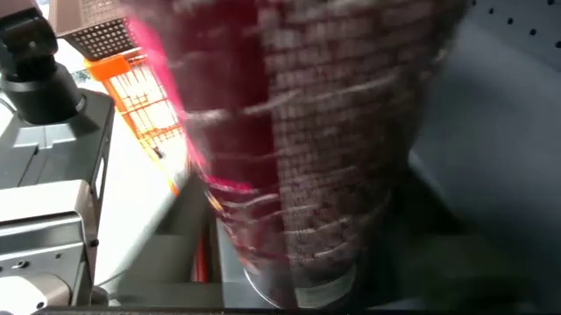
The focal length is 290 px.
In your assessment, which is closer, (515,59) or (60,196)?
(515,59)

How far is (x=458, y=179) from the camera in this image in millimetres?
189

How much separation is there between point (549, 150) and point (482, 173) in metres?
0.053

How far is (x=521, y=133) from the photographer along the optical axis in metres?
0.209

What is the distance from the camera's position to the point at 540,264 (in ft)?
0.492

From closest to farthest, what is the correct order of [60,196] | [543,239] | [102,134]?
1. [543,239]
2. [60,196]
3. [102,134]

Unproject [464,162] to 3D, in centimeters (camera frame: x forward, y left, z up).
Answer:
(19.7, -12.9, -0.4)

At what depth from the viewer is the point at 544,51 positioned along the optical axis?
24.0 centimetres

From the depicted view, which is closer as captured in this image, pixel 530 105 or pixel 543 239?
pixel 543 239

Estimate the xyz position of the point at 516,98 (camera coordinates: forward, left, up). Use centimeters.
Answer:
(23.5, -19.8, 4.8)

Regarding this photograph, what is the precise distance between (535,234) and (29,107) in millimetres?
564

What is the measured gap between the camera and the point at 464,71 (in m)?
0.267

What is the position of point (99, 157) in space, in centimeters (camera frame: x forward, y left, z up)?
(41.3, 25.8, -0.2)

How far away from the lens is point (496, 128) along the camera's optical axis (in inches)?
8.46

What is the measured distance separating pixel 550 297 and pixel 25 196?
1.608ft

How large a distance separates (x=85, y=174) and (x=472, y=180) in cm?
43.6

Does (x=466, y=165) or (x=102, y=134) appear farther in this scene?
(x=102, y=134)

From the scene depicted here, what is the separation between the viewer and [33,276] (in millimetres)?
300

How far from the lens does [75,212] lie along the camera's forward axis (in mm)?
345

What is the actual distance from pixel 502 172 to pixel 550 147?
46 millimetres

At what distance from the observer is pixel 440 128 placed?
0.221 m

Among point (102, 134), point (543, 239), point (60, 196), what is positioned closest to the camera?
point (543, 239)

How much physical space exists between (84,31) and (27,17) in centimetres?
22.2
